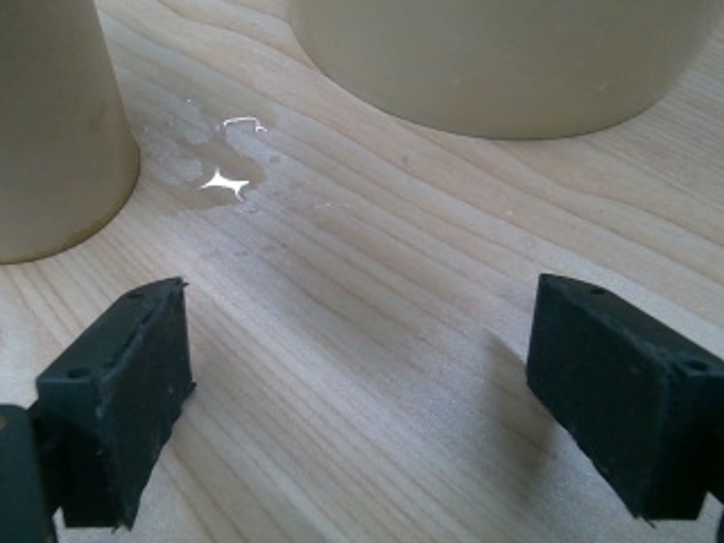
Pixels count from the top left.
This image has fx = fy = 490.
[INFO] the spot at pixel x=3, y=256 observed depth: 4in
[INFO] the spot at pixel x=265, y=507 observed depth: 4in
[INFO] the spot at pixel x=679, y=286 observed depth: 5in
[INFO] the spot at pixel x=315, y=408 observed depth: 4in
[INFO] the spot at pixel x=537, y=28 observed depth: 4in
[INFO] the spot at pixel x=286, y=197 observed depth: 5in
